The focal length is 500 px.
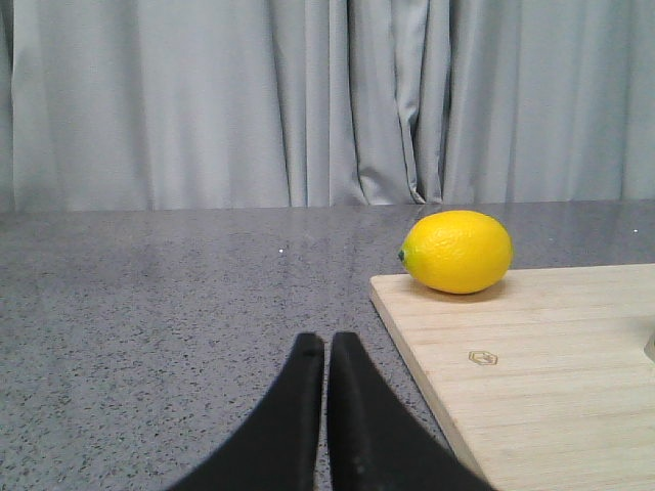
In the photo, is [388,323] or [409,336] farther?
[388,323]

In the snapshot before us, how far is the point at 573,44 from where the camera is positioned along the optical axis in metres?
0.735

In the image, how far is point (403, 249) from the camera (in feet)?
1.266

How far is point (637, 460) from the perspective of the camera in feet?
0.737

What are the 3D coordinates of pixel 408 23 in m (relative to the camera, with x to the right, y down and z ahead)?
(0.108, -0.270, 0.679)

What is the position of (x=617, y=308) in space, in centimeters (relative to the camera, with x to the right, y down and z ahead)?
(21.5, 6.2, 37.8)

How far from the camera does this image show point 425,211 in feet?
2.389

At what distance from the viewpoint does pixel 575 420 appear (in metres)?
0.251

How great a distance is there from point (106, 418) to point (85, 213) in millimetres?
486

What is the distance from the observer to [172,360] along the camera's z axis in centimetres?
34.0

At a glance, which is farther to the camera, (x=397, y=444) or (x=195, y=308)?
(x=195, y=308)

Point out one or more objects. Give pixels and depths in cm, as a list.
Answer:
- lemon (457, 251): 36.7 cm

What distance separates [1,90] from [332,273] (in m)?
0.503

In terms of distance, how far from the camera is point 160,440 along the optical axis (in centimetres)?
26.6

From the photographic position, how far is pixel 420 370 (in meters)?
0.298

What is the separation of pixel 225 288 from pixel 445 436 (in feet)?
0.827

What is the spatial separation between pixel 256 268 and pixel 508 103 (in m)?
0.478

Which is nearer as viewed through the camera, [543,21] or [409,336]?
[409,336]
